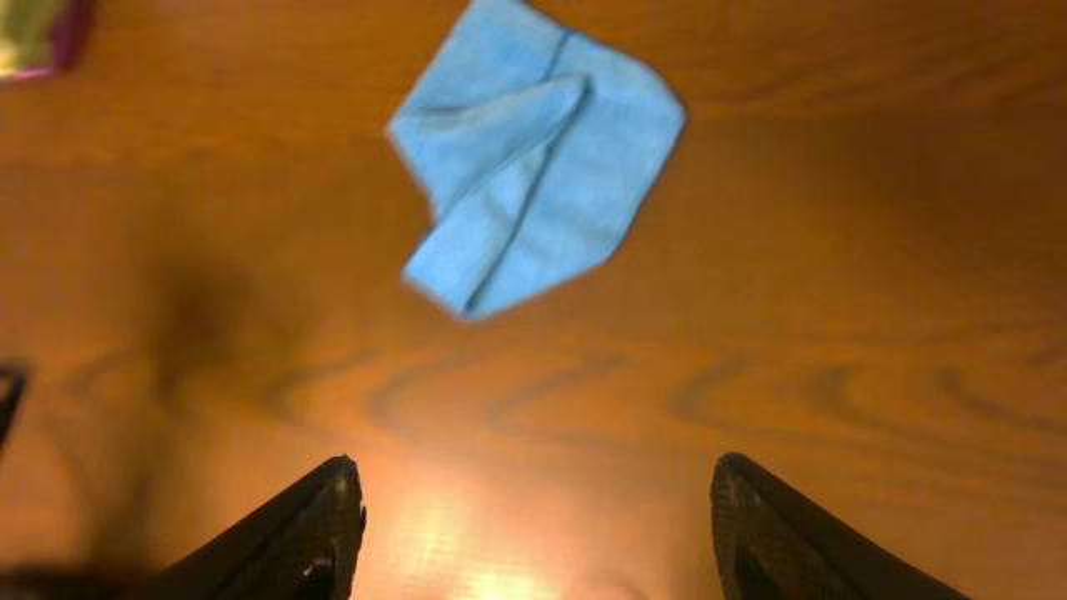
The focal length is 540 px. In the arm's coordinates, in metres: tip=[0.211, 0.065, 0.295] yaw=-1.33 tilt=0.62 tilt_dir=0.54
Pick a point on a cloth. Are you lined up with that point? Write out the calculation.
Cloth: at (536, 125)
Where the gripper would land if lowered straight down: (617, 411)
Gap right in the picture ≈ -0.057 m
Gap up in the picture ≈ 0.216 m
Picture right, in the arm's axes = (cos(yaw), sin(yaw)) = (cos(-1.33), sin(-1.33)) = (0.238, -0.971)
Picture up, in the arm's axes = (-sin(yaw), cos(yaw)) = (0.971, 0.238)
Move = gap right × picture right + gap up × picture up = -0.057 × (0.238, -0.971) + 0.216 × (0.971, 0.238) = (0.196, 0.107) m
New position = tip + move = (0.211, 0.065) + (0.196, 0.107) = (0.407, 0.172) m
Length of the move = √(0.196² + 0.107²) = 0.223 m
Lined up (within 0.02 m)? 0.223 ≥ 0.02, so no
